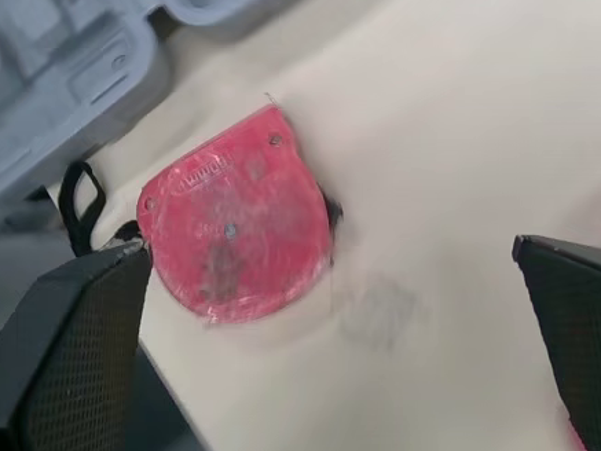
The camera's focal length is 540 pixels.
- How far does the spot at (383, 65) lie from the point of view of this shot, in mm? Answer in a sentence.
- The z-distance from the camera to the spot at (383, 65) is 175 mm.
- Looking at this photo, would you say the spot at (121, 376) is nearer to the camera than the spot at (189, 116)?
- yes
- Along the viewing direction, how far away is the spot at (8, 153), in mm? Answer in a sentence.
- The range from the camera to the spot at (8, 153) is 189 mm.
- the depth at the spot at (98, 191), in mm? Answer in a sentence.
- The scene depth at the spot at (98, 191) is 186 mm.
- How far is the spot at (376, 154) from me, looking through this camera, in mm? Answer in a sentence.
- In camera coordinates, the spot at (376, 154) has a depth of 174 mm.
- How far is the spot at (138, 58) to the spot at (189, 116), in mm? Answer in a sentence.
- The distance from the spot at (138, 58) to the spot at (189, 116) is 28 mm.
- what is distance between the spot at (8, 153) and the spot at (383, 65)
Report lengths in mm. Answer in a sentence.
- In the real scene, the spot at (8, 153) and the spot at (383, 65) are separated by 135 mm, point to point.
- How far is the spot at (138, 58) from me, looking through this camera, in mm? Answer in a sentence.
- The range from the camera to the spot at (138, 58) is 167 mm.
